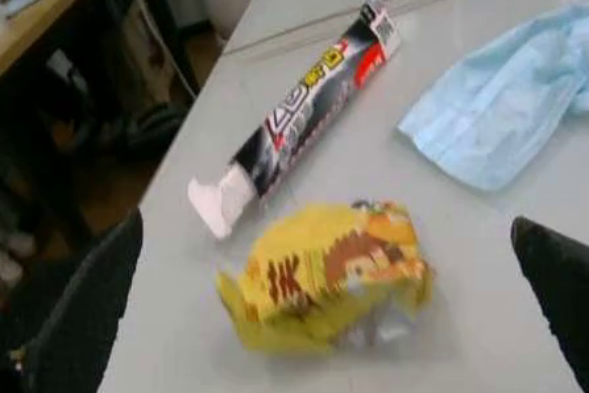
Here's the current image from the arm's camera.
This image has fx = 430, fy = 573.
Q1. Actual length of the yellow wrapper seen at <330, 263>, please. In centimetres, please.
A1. 9.6 cm

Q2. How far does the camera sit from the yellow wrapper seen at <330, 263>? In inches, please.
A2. 8.1 in

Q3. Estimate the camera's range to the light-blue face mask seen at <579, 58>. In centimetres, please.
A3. 25.1 cm

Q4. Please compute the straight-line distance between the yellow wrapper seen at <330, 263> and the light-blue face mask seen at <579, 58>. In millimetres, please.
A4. 183 mm

